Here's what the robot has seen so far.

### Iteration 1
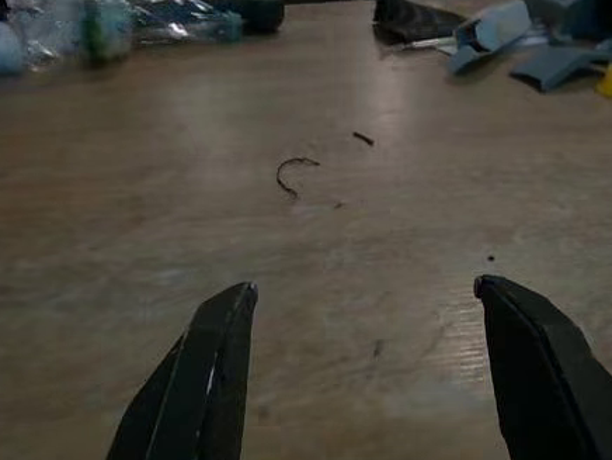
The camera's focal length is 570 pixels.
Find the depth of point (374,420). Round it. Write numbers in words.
Seven inches.

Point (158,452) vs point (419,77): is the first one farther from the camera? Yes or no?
No.

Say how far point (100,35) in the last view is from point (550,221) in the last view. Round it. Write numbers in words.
Sixteen inches.

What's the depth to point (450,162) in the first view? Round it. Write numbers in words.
Thirteen inches.


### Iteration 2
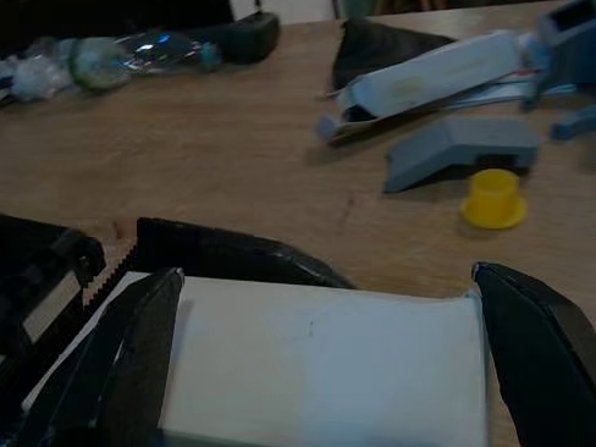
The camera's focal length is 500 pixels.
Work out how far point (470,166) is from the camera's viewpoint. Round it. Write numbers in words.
Eleven inches.

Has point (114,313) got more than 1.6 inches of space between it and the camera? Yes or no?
Yes.

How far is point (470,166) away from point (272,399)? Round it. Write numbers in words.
Eight inches.

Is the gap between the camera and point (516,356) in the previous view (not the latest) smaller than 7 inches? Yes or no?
Yes.

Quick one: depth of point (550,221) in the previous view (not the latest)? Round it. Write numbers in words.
Ten inches.


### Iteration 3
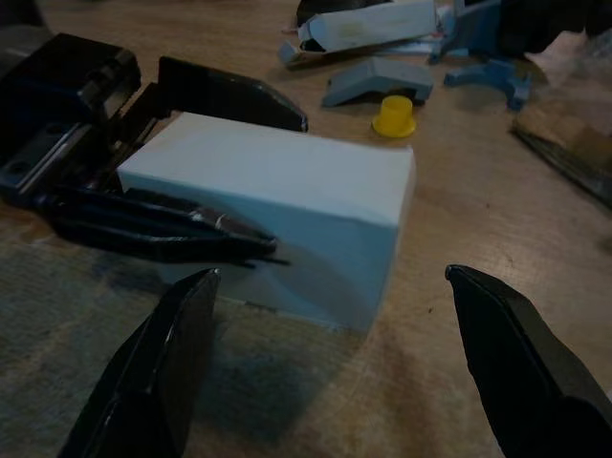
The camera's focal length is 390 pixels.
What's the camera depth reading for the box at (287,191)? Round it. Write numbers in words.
Five inches.

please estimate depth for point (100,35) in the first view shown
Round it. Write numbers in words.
Twenty inches.

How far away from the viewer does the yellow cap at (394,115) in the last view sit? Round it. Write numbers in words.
Ten inches.

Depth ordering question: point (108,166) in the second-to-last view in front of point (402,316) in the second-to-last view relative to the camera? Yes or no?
No.

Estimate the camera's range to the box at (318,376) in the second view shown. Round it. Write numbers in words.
Four inches.

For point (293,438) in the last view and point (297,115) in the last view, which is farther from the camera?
Point (297,115) in the last view.

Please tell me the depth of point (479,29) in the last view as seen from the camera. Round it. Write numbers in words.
Thirteen inches.

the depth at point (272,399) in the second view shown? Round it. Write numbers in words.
Four inches.

